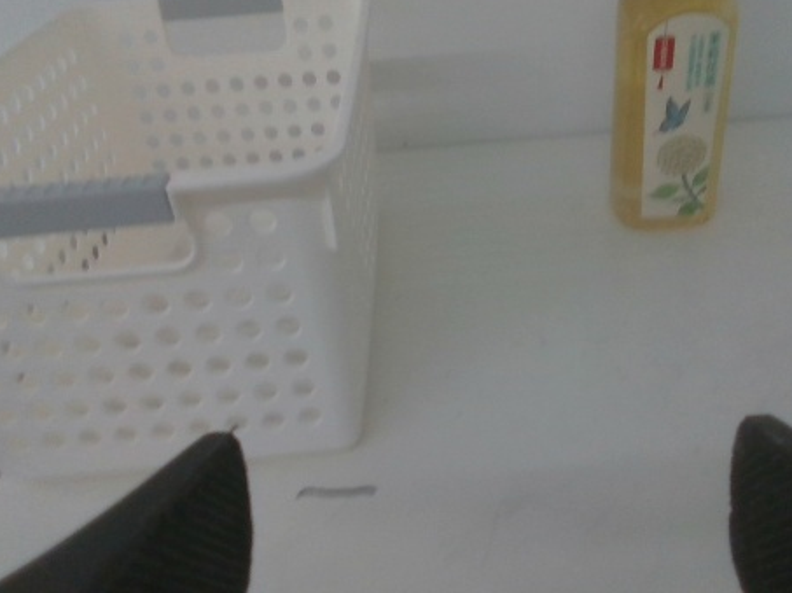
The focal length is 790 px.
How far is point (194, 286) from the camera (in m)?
0.281
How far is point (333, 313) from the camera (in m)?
0.300
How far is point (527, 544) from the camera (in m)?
0.301
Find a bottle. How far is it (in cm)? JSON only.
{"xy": [677, 14], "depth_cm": 40.5}
